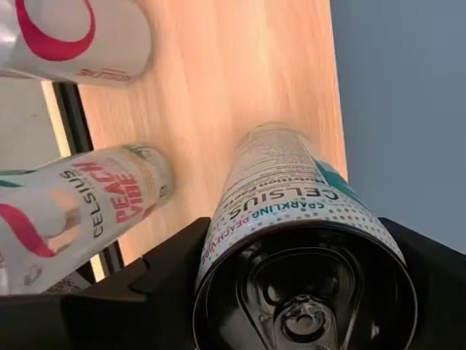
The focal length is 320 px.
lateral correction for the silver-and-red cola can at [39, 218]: left
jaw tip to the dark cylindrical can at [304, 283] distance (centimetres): 3.4
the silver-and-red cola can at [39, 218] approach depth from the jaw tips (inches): 0.2
